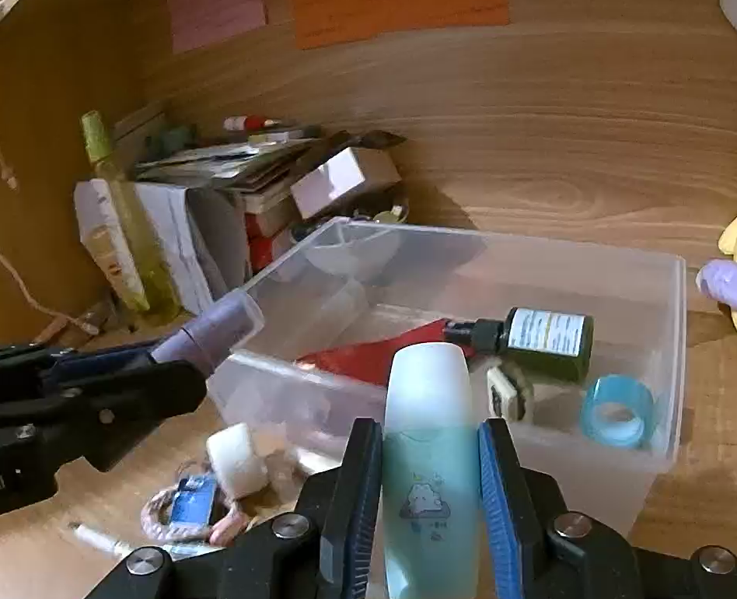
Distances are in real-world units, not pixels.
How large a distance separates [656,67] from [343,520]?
1.223 ft

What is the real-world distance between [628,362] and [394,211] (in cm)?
22.8

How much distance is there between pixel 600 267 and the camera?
278mm

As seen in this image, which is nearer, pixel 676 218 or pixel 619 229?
pixel 676 218

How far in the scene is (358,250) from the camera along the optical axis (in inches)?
14.81

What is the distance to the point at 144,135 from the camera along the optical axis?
502 mm

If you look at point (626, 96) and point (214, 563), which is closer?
point (214, 563)

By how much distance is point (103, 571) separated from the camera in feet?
0.721

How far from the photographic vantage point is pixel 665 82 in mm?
290

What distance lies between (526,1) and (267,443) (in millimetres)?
374

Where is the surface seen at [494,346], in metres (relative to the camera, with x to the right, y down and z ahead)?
(0.076, 0.028, 0.283)

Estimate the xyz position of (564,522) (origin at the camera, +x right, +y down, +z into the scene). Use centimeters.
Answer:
(3.4, 3.9, 7.3)

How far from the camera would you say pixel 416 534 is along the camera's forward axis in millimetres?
102

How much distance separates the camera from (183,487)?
9.93 inches

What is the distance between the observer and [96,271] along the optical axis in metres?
0.532

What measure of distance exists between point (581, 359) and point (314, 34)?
14.72 inches

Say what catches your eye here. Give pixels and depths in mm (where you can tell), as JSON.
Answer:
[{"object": "small die-like block", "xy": [511, 396], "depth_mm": 235}, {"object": "blue tape roll", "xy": [616, 411], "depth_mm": 219}, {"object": "white cap", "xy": [429, 387], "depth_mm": 125}, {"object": "dark green dropper bottle", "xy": [545, 334], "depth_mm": 262}, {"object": "bin", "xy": [663, 345]}, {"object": "white roll", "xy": [235, 460], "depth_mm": 241}]
